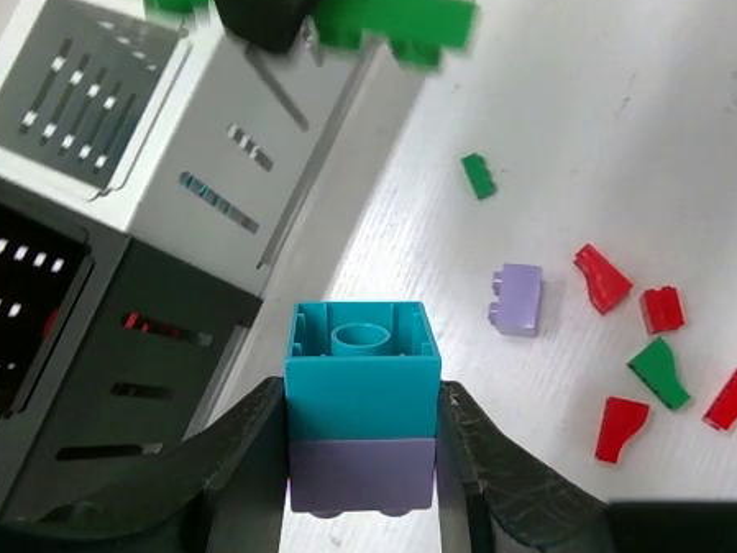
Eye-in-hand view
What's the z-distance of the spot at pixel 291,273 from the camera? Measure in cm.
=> Around 38.1 cm.
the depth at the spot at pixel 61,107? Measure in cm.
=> Around 32.1 cm.
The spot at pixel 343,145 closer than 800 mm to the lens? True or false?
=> True.
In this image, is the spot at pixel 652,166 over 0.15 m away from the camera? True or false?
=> True.
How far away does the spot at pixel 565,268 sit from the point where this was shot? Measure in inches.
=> Around 13.5 in.
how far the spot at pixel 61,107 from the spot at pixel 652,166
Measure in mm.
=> Around 302 mm.
